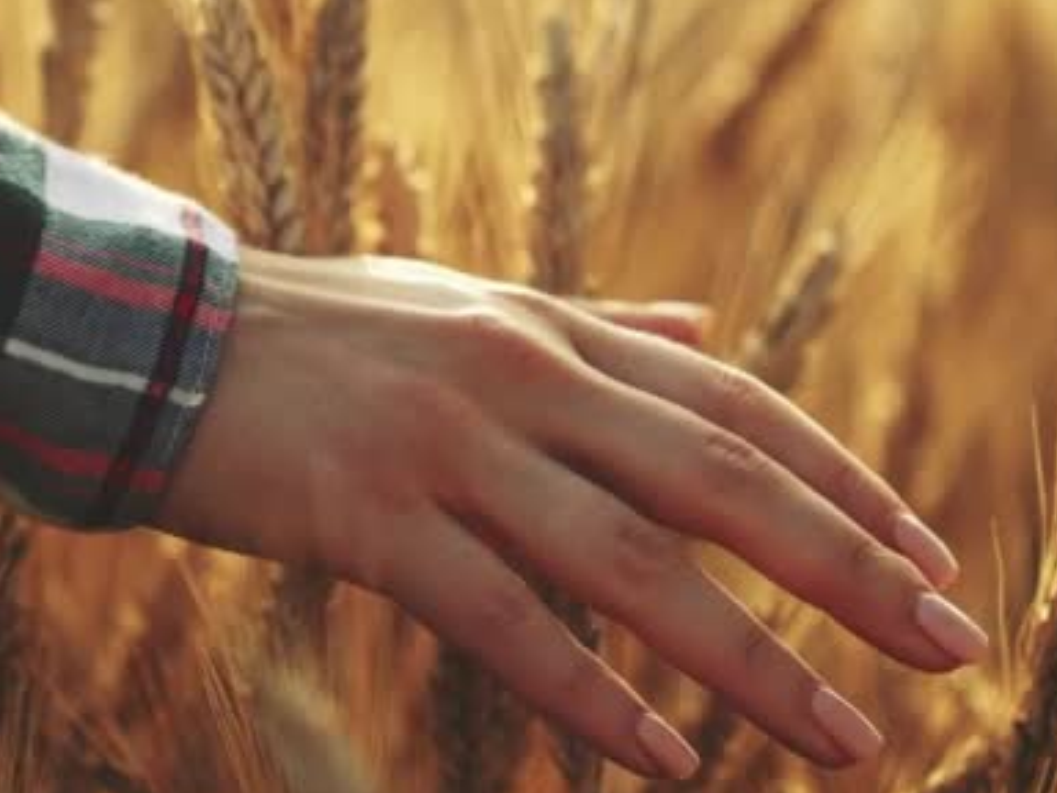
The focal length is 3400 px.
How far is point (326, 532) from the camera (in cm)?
78.8
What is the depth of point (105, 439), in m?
0.773
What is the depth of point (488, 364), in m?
0.813
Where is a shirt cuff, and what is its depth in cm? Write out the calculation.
Location: (103, 348)
Edge pixels: (56, 521), (147, 183)
Size in the image = sqrt((147 - 56)^2 + (521 - 183)^2) = 350 px
Physical size ≈ 8.0 cm
Depth = focal length * physical size / size in the image = 3400 * 8.0 / 350 = 77.7 cm
